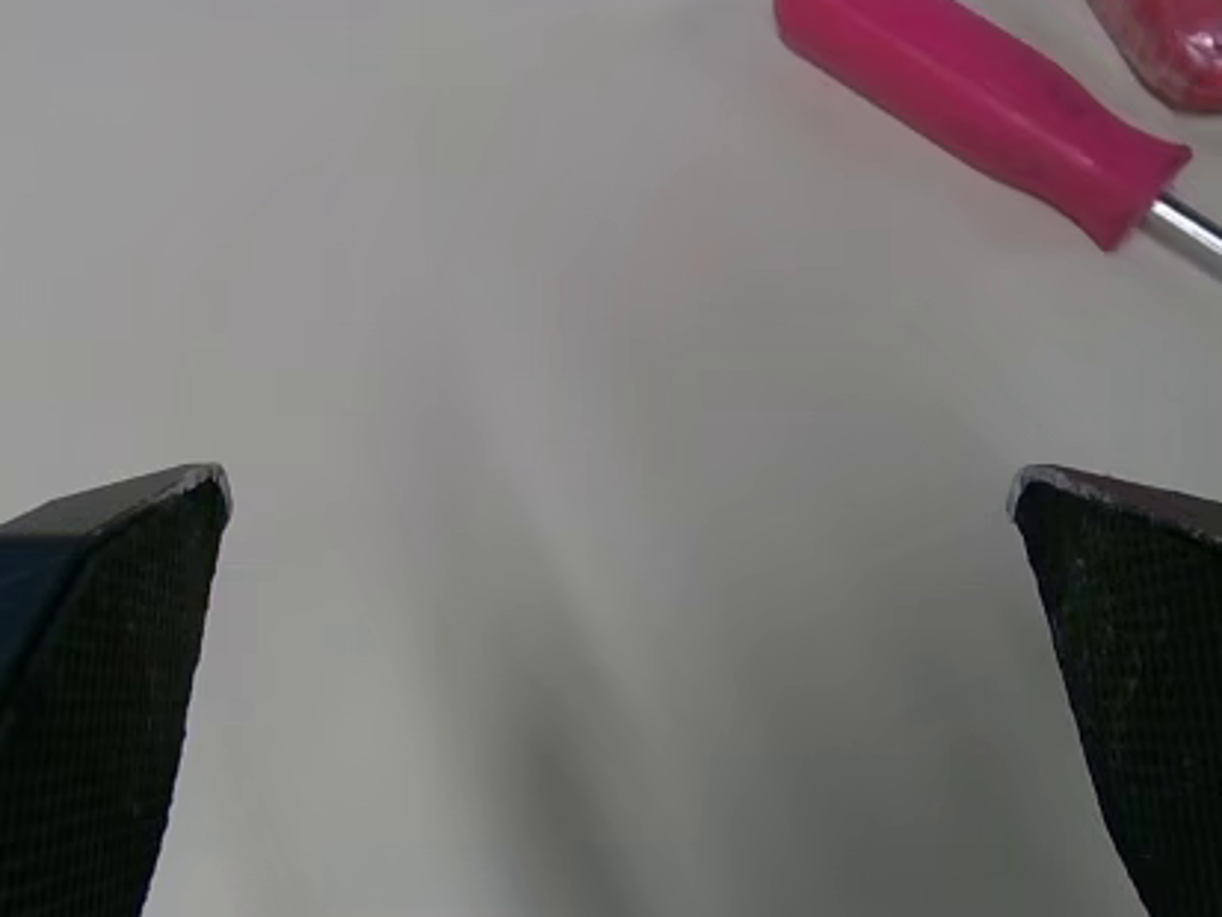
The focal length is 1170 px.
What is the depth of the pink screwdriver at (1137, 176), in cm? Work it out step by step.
Real size ≈ 2.1 cm
Edges: (1095, 242), (1161, 140)
Size in the image = √((1161 − 1095)² + (242 − 140)²) = 121 px
Depth = focal length × real size / size in the image = 1170 × 2.1 / 121 = 20.3 cm
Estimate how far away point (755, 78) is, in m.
0.242
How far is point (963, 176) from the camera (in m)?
0.225
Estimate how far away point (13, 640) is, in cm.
6.5
